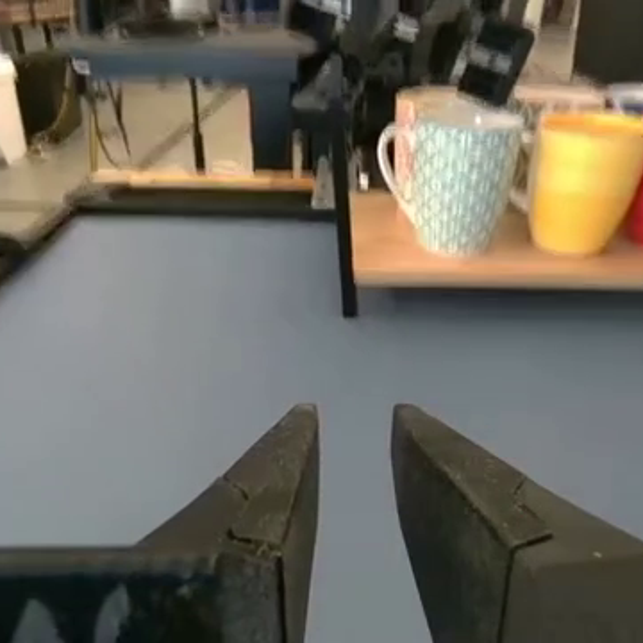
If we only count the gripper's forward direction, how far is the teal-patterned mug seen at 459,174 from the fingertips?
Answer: About 35.7 cm.
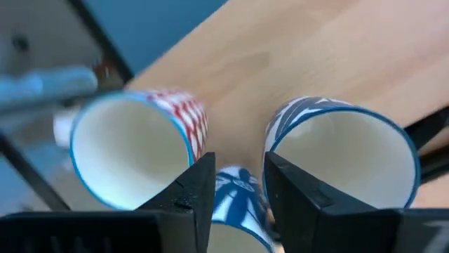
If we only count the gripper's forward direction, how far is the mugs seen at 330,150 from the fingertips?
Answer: About 9.8 cm.
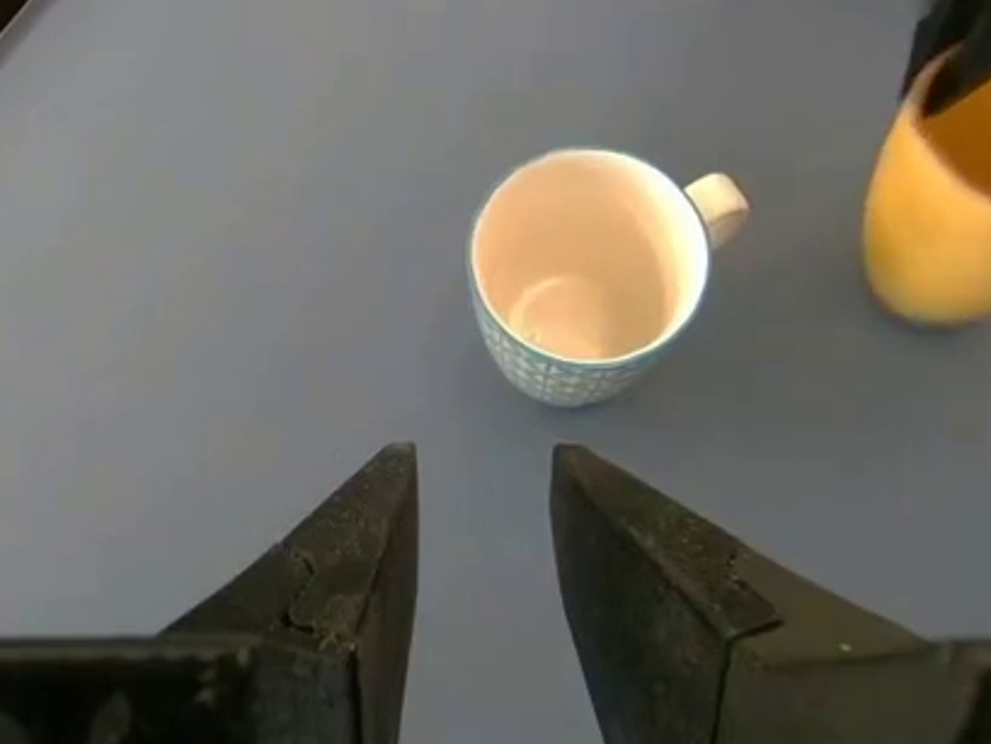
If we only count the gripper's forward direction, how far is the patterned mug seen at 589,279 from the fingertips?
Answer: About 25.4 cm.
